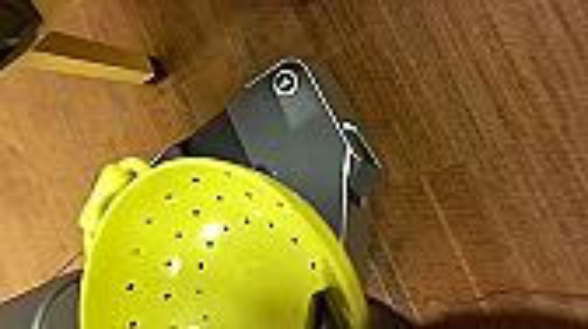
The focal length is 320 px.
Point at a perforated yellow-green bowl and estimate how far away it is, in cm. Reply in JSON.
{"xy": [215, 253], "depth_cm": 16.3}
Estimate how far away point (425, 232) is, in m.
0.891
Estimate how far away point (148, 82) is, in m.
1.215
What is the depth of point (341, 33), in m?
0.907
